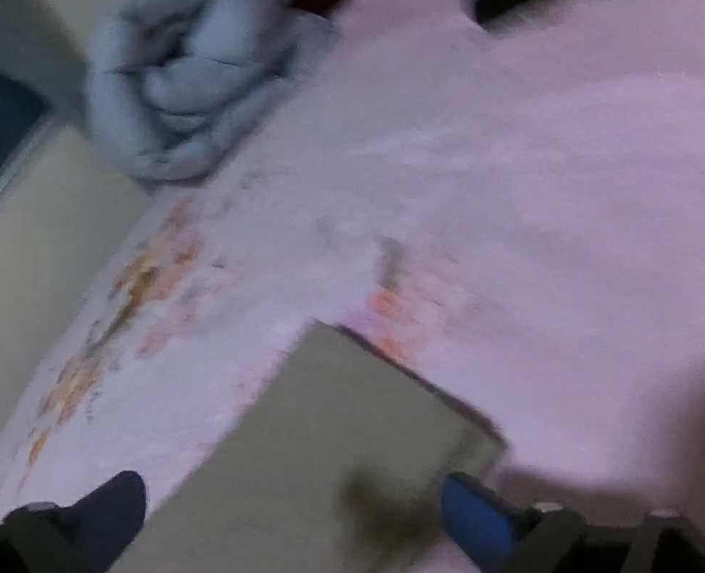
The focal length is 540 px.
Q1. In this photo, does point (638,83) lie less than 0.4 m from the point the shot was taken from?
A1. yes

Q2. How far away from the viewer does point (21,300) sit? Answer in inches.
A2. 60.2 in

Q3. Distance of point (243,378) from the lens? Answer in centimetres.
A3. 33.1 cm

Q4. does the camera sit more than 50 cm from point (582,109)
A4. no

